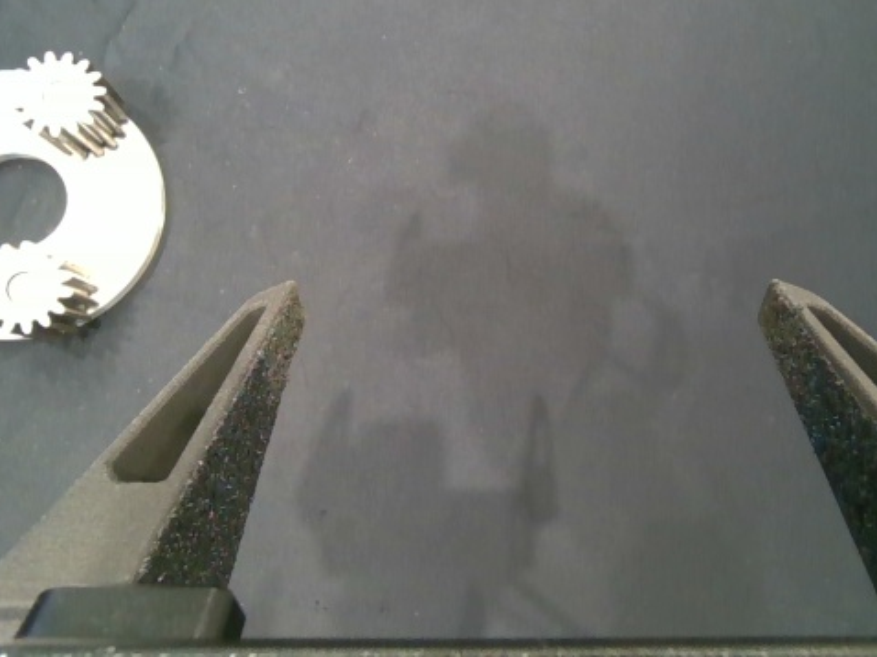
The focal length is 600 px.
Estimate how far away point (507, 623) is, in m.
0.306
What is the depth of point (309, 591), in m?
0.296
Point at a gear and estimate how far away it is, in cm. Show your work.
Position in the image: (70, 107)
Edge pixels: (65, 151), (84, 60)
Size in pixels = √((84 − 65)² + (151 − 60)²) = 93 px
True size ≈ 4.5 cm
Distance from the camera = focal length × true size / size in pixels = 600 × 4.5 / 93 = 29.0 cm
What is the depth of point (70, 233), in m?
0.296
